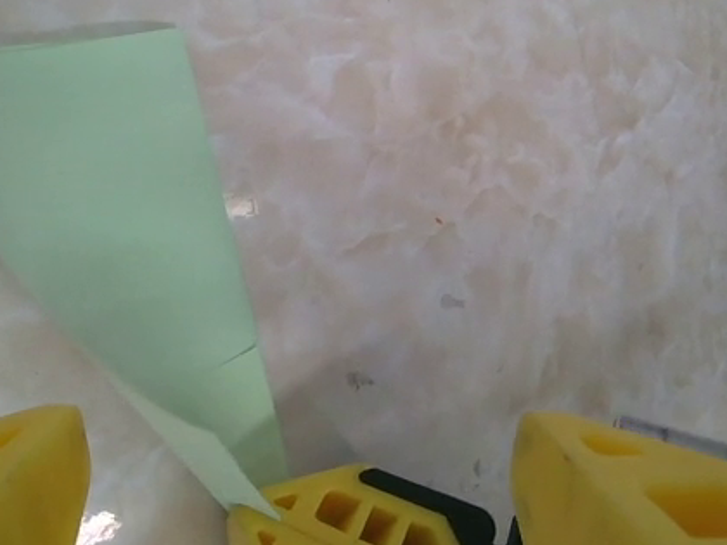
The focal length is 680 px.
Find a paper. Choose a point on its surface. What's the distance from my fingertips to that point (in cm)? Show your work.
Where the fingertips would meet: at (302, 442), depth ≈ 9.4 cm
Paper: at (71, 153), depth ≈ 17.7 cm
Ahead = object depth - fingertip depth = 17.7 - 9.4 = 8.3 cm
Right of the fingertips ≈ -5.9 cm
Down from the fingertips ≈ -4.5 cm
Distance = sqrt(ahead^2 + right^2 + down^2) = sqrt(8.3^2 + (-5.9)^2 + (-4.5)^2) = 11.1 cm
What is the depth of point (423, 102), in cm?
25.7
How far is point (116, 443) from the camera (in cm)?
18.5
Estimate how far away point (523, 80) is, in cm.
29.5
